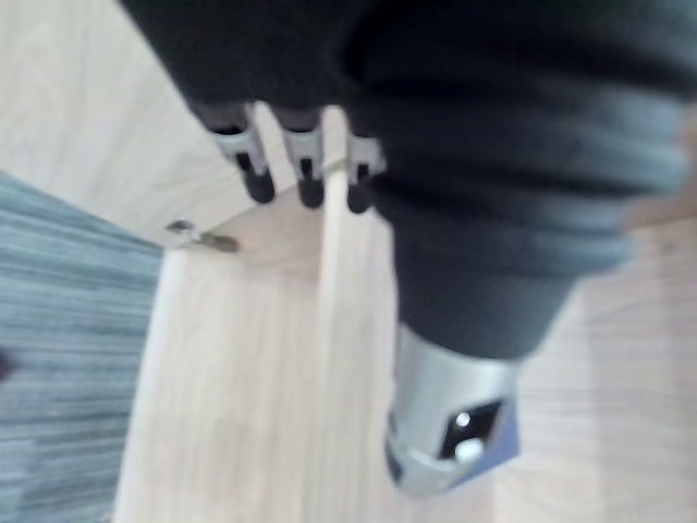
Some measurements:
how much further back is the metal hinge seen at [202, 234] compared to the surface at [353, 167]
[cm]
Around 37.1 cm
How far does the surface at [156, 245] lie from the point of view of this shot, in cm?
Around 60.3 cm
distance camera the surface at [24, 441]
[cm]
Around 44.2 cm
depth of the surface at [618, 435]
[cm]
Around 40.6 cm
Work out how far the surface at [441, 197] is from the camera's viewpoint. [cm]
Around 5.1 cm
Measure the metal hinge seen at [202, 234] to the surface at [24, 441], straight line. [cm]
Around 37.2 cm
